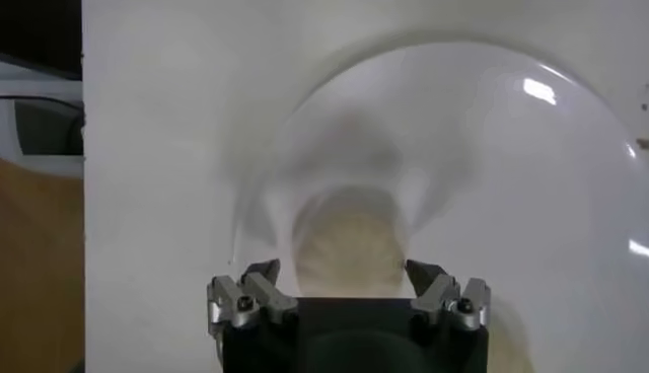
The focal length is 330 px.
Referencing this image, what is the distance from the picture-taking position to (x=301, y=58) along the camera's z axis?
25.2 cm

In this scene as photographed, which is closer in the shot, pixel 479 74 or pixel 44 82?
pixel 479 74

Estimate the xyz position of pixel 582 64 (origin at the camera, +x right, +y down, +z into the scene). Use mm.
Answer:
(199, -97, 258)

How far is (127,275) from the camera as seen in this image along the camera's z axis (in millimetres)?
250

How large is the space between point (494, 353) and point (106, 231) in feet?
1.022

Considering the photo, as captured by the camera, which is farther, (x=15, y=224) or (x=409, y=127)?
(x=15, y=224)

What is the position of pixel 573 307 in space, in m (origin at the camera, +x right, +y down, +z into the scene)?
(0.192, 0.094, 0.258)

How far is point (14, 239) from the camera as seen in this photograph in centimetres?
94.6

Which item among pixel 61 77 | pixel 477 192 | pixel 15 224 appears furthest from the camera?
pixel 15 224

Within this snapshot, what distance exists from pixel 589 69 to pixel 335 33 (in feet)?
0.661

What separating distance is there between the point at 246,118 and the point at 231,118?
0.012m

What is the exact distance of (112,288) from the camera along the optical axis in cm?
25.0

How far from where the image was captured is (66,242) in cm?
95.2

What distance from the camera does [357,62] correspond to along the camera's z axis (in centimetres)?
25.3

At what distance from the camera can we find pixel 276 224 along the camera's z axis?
24.6cm

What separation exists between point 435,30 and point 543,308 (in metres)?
0.233

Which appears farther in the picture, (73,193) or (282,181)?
(73,193)

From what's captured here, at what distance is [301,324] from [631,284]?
0.265 m

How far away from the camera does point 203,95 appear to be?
0.251 meters

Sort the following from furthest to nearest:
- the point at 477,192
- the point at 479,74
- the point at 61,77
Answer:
1. the point at 61,77
2. the point at 477,192
3. the point at 479,74

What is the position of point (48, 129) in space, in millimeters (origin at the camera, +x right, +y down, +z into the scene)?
(-634, -133, 745)

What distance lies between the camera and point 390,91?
0.755ft

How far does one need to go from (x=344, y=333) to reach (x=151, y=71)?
23.4cm
